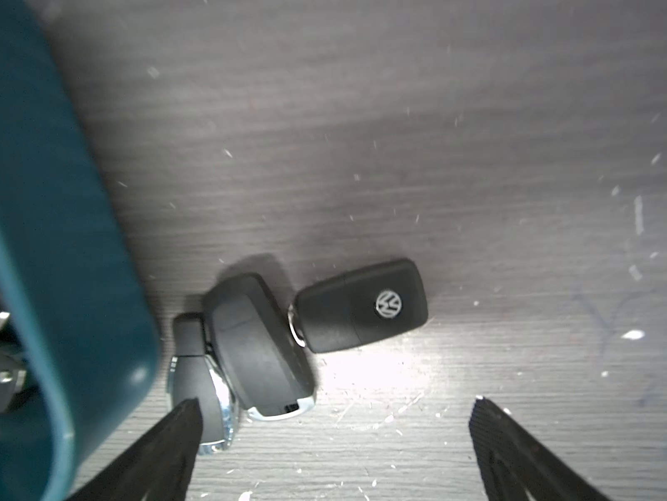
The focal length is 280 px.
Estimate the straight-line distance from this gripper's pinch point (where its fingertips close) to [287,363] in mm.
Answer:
53

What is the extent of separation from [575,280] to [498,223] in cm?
4.6

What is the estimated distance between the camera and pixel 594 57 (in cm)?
12.2

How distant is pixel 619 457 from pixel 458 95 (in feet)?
0.630

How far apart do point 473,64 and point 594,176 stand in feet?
0.248

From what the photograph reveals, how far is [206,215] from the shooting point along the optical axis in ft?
0.498

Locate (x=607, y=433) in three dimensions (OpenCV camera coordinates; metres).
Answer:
(0.143, 0.088, 0.138)

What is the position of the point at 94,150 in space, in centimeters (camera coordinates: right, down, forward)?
(-12.6, -4.9, 15.4)

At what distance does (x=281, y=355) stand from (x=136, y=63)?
0.505ft

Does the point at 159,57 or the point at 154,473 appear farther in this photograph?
the point at 159,57

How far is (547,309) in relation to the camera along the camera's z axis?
0.136 meters

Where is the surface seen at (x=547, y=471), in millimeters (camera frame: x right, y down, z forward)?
(48, 46, 60)

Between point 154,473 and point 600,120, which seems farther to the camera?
point 600,120

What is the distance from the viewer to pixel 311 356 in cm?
15.4

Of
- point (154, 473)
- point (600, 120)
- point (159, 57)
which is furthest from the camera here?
point (159, 57)

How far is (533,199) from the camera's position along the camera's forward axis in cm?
13.1

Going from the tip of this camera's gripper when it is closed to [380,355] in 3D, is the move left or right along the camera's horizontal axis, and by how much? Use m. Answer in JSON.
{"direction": "right", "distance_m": 0.020}

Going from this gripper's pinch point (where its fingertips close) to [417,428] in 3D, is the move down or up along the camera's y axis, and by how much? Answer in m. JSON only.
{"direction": "down", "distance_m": 0.040}

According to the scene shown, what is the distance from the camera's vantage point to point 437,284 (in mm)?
141

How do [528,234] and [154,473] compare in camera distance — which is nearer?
[154,473]

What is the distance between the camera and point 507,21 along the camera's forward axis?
0.409ft

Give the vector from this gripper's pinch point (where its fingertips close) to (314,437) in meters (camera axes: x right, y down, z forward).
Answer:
(-0.016, 0.048, 0.064)

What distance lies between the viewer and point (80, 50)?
14.7 cm

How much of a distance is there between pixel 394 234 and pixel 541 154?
77mm

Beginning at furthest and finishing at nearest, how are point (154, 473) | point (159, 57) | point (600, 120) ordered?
point (159, 57)
point (600, 120)
point (154, 473)

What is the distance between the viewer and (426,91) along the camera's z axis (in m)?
0.132

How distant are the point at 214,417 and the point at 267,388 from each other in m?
0.034
